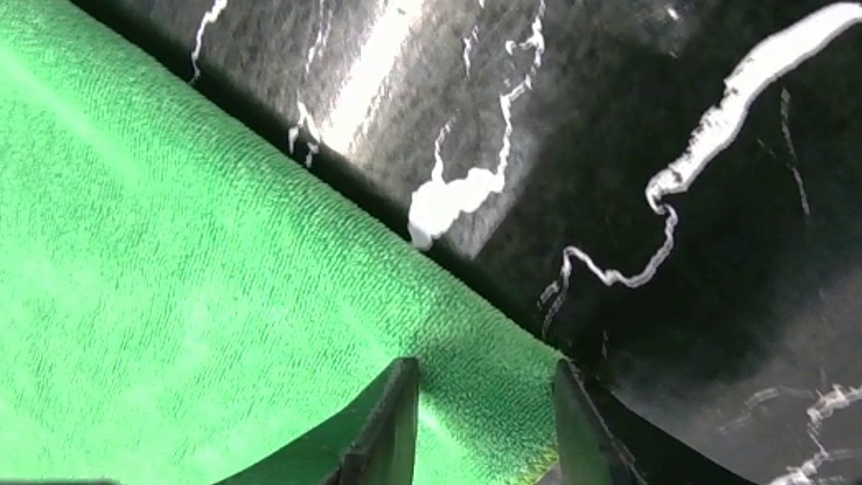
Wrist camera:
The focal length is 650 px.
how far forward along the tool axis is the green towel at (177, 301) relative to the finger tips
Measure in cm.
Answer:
3.1
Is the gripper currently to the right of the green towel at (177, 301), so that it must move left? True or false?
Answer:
true
